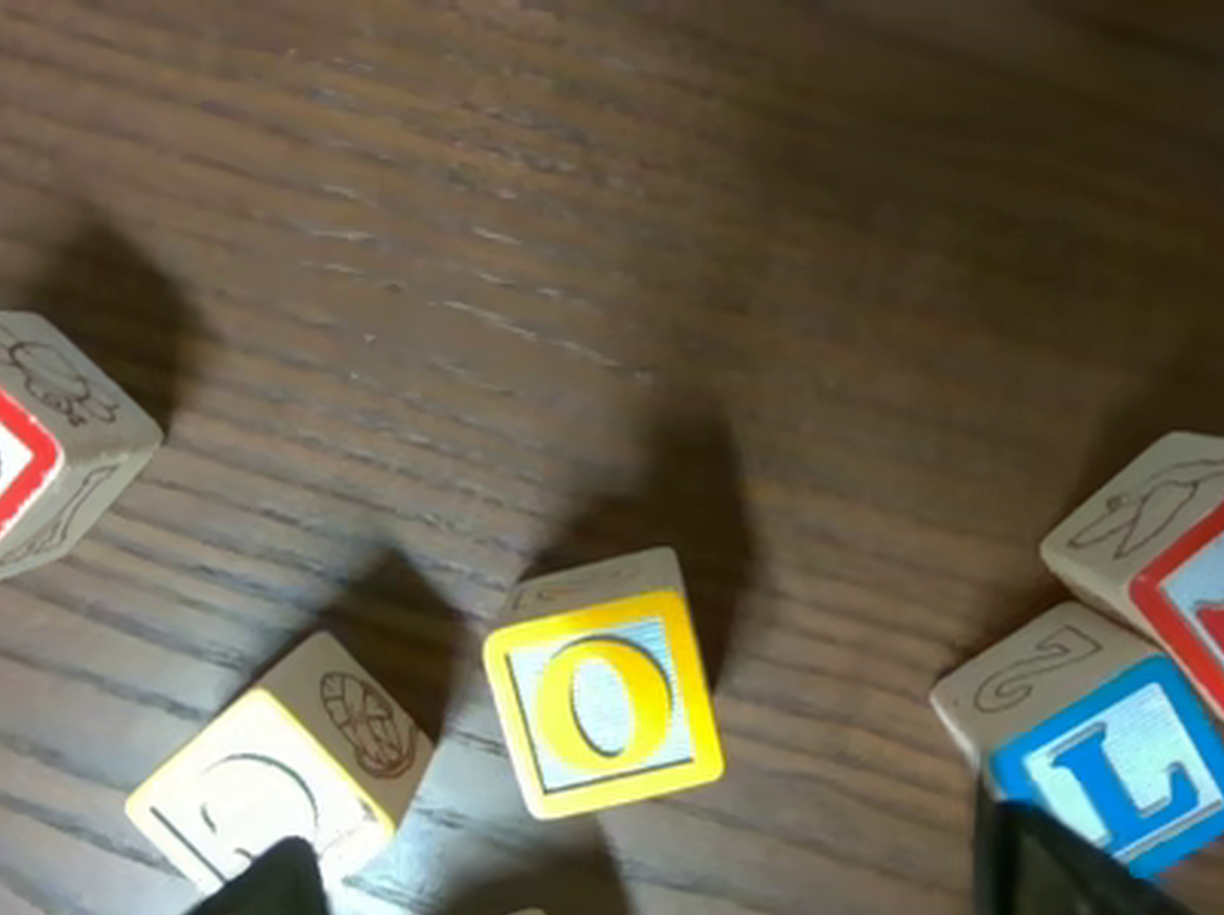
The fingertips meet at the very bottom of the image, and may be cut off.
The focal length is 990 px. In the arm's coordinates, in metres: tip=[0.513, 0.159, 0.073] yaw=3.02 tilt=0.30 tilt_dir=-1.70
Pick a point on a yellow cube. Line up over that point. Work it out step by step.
Yellow cube: pixel (596, 675)
Going straight down, the gripper lands at: (631, 741)
Gap right in the picture ≈ -0.005 m
Gap up in the picture ≈ 0.009 m
Picture right, in the arm's axes = (cos(yaw), sin(yaw)) = (cos(3.02), sin(3.02)) = (-0.993, 0.121)
Picture up, in the arm's axes = (-sin(yaw), cos(yaw)) = (-0.121, -0.993)
Move = gap right × picture right + gap up × picture up = -0.005 × (-0.993, 0.121) + 0.009 × (-0.121, -0.993) = (0.004, -0.010) m
New position = tip + move = (0.513, 0.159) + (0.004, -0.010) = (0.517, 0.149) m
Length of the move = √(0.004² + (-0.010)²) = 0.011 m
Lined up before moving (within 0.02 m)? 0.011 < 0.02, so yes
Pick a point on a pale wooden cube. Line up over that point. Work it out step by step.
Pale wooden cube: pixel (306, 764)
Going straight down, the gripper lands at: (631, 741)
Gap right in the picture ≈ -0.048 m
Gap up in the picture ≈ -0.005 m
Picture right, in the arm's axes = (cos(yaw), sin(yaw)) = (cos(3.02), sin(3.02)) = (-0.993, 0.121)
Picture up, in the arm's axes = (-sin(yaw), cos(yaw)) = (-0.121, -0.993)
Move = gap right × picture right + gap up × picture up = -0.048 × (-0.993, 0.121) + (-0.005) × (-0.121, -0.993) = (0.048, -0.001) m
New position = tip + move = (0.513, 0.159) + (0.048, -0.001) = (0.561, 0.158) m
Length of the move = √(0.048² + (-0.001)²) = 0.048 m
Lined up before moving (within 0.02 m)? 0.048 ≥ 0.02, so no
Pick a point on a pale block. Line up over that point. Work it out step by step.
Pale block: pixel (1072, 712)
Going straight down, the gripper lands at: (631, 741)
Gap right in the picture ≈ 0.064 m
Gap up in the picture ≈ 0.005 m
Picture right, in the arm's axes = (cos(yaw), sin(yaw)) = (cos(3.02), sin(3.02)) = (-0.993, 0.121)
Picture up, in the arm's axes = (-sin(yaw), cos(yaw)) = (-0.121, -0.993)
Move = gap right × picture right + gap up × picture up = 0.064 × (-0.993, 0.121) + 0.005 × (-0.121, -0.993) = (-0.064, 0.003) m
New position = tip + move = (0.513, 0.159) + (-0.064, 0.003) = (0.449, 0.162) m
Length of the move = √((-0.064)² + 0.003²) = 0.064 m
Lined up before moving (within 0.02 m)? 0.064 ≥ 0.02, so no
